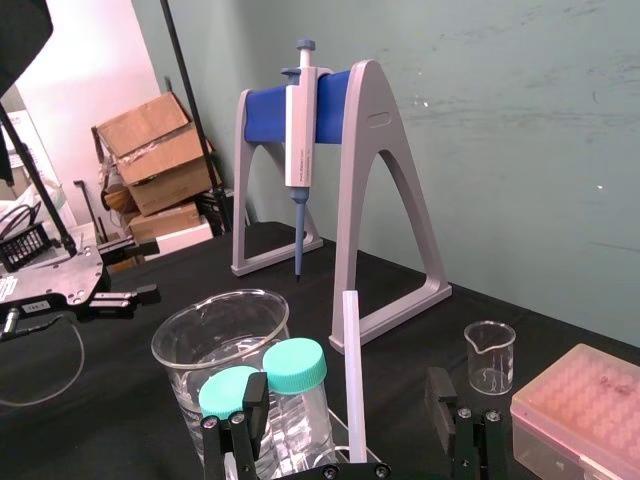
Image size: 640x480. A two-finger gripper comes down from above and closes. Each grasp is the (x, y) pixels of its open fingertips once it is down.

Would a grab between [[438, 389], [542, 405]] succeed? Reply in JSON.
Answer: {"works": false, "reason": "misses"}

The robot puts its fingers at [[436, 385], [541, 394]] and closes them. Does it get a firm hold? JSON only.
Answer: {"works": false, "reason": "slips"}

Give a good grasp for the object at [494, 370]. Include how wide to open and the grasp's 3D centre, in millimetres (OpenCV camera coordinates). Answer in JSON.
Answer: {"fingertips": [[452, 359], [528, 366]], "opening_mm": 60, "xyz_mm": [140, 99, 332]}

